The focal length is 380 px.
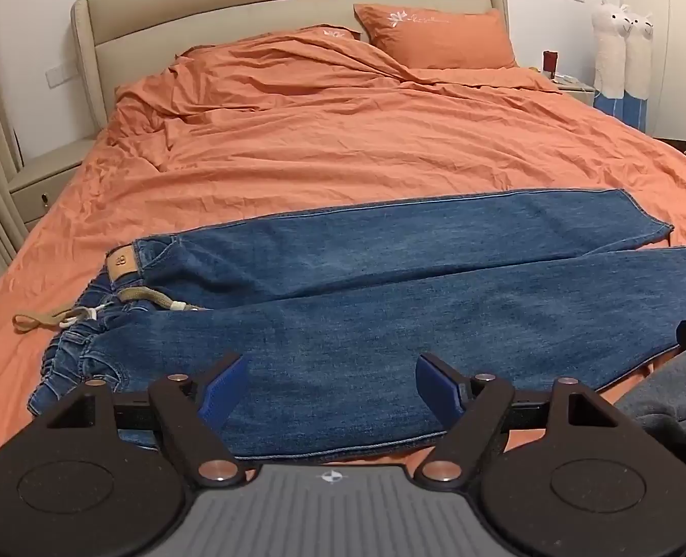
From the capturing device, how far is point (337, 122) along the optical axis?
0.871 m

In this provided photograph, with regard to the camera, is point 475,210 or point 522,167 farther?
point 522,167

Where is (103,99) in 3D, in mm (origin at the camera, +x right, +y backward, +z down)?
(-955, -1176, -720)

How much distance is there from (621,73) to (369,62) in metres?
1.498

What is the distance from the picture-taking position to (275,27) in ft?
3.940

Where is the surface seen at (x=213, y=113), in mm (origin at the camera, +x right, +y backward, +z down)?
(-356, -941, -460)

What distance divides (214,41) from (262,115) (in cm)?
61.1

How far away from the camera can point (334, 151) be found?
0.726 meters

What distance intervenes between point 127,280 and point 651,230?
2.714 feet

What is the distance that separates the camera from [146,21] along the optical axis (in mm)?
1073

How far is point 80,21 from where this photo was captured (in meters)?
0.955

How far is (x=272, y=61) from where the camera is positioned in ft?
3.442

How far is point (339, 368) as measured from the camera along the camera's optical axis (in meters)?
0.344

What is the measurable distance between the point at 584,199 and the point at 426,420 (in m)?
0.521

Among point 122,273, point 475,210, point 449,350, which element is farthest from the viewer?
point 475,210

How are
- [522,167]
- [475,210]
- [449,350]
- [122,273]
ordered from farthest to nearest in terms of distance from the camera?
[522,167]
[475,210]
[122,273]
[449,350]

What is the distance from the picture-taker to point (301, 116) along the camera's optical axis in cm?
88.7

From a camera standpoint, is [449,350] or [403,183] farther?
[403,183]

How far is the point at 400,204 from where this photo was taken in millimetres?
575

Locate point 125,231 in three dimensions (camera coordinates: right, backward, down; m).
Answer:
(-0.356, -0.547, -0.077)

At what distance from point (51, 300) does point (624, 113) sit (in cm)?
250.9

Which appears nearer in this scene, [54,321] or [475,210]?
[54,321]

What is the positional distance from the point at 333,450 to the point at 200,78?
1.151 metres
